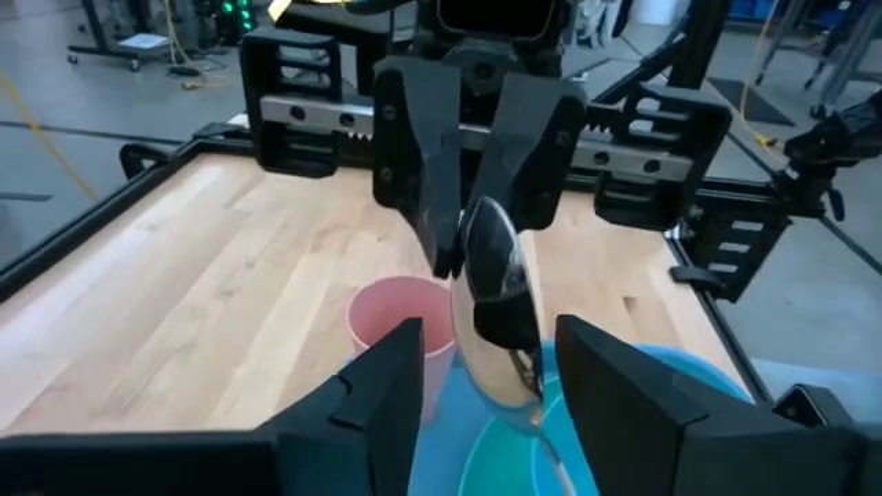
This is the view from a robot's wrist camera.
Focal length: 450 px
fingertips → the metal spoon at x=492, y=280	0.7 inches
